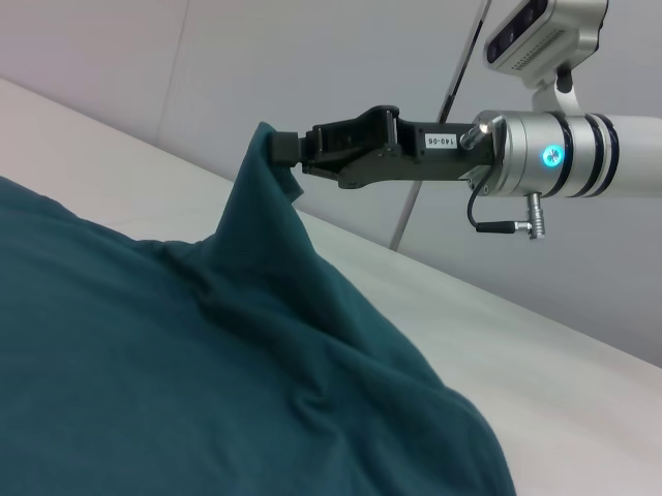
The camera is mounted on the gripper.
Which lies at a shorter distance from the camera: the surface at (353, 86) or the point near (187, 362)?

point near (187, 362)

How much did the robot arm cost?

I can't tell the arm's price from the photo.

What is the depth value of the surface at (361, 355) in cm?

39.4

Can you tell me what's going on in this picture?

A robot arm with a black gripper is lifting part of a dark teal cloth off a white surface, with a pale grey wall behind.

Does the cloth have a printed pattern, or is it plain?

Plain, with no print visible

